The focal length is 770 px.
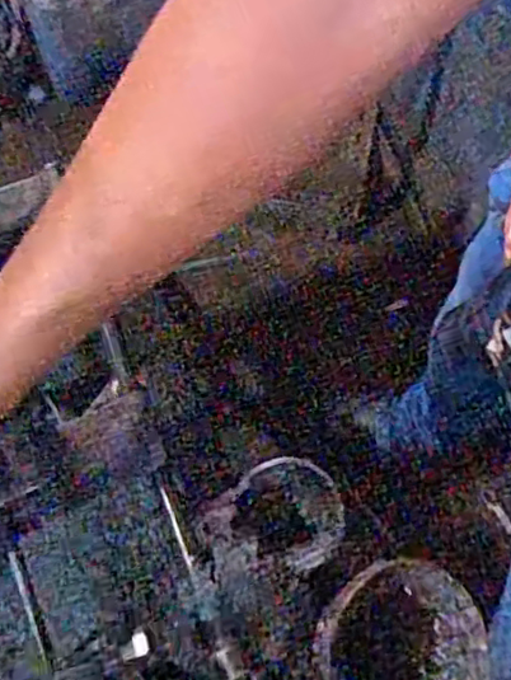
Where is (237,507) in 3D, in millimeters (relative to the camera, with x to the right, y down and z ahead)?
(-15, 126, 607)

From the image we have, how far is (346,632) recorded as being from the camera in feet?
1.925

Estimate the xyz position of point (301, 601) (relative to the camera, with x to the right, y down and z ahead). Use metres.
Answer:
(0.033, 0.189, 0.594)

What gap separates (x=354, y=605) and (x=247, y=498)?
10.7 centimetres

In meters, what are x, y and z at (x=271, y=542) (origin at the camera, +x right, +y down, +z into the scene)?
(0.011, 0.150, 0.606)

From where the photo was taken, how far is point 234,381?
613 mm

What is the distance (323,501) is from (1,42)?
110.3 cm

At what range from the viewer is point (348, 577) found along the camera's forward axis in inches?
23.67

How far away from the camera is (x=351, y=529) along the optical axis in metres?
0.612

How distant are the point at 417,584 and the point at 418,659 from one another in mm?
49

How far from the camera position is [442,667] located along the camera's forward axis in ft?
1.881

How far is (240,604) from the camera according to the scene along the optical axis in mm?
592

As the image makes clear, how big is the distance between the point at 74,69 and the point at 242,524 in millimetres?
829

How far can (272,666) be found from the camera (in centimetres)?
57.7

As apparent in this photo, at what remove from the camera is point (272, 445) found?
61.9 centimetres

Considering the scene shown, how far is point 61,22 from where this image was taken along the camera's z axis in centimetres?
113.5

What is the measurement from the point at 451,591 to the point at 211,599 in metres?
0.175

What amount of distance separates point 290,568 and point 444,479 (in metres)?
0.134
